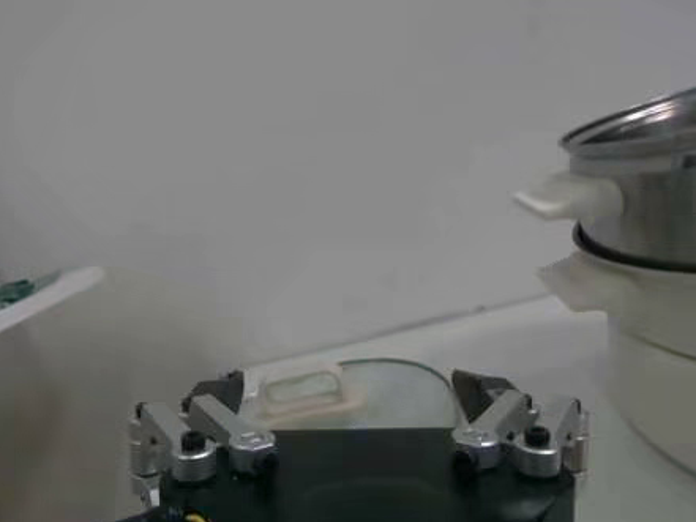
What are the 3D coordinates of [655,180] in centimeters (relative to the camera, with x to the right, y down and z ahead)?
(16.1, -4.2, 27.8)

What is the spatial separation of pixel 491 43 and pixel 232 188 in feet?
1.211

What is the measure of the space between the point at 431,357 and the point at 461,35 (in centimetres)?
38.2

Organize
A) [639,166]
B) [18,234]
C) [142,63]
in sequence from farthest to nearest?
[18,234] → [142,63] → [639,166]

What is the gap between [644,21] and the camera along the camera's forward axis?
599 mm

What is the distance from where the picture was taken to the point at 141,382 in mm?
779

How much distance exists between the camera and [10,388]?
0.804 meters

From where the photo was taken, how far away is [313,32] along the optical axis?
632mm

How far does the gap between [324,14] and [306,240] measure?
0.926ft

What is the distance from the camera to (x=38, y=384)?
79.6cm

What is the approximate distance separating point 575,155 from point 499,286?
0.369 metres

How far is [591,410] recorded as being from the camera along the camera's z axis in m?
0.435

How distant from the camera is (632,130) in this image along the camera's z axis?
433 mm

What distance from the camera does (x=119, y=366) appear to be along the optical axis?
77.5cm

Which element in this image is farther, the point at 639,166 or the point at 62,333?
the point at 62,333

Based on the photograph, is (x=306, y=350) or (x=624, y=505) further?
(x=306, y=350)

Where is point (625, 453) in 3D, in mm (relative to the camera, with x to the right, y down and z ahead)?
(197, 137, 377)

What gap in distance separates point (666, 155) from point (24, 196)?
77.5 centimetres

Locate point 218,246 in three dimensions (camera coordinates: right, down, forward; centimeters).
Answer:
(-18.1, -2.0, 71.4)

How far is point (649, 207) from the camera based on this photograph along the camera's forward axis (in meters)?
0.289

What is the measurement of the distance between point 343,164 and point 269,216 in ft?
0.401

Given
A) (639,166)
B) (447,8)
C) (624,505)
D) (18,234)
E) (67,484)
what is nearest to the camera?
(639,166)

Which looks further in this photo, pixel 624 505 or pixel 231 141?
pixel 231 141
